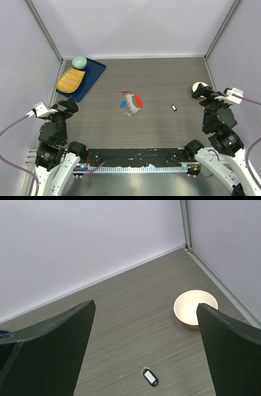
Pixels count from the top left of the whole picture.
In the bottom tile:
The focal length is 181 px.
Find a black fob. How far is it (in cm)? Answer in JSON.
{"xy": [149, 377], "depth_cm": 44.4}
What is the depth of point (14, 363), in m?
0.062
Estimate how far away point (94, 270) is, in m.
0.759
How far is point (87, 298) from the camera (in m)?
0.724
